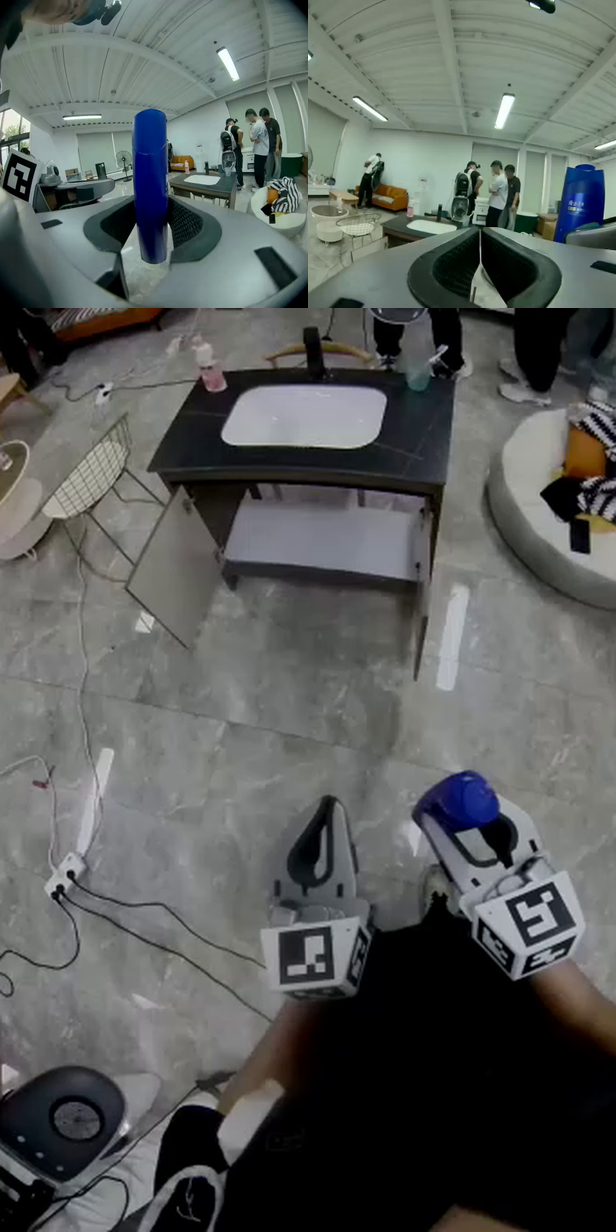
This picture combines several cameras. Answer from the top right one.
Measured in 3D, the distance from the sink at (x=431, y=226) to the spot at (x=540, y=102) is 8.5 feet.
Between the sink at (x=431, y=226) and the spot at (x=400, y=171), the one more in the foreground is the sink at (x=431, y=226).
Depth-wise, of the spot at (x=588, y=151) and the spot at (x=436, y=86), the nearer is the spot at (x=436, y=86).
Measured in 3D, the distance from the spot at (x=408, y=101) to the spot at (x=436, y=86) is 3.2 feet.
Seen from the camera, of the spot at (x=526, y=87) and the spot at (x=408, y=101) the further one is the spot at (x=408, y=101).
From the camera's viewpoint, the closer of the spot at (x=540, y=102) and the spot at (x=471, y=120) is the spot at (x=540, y=102).
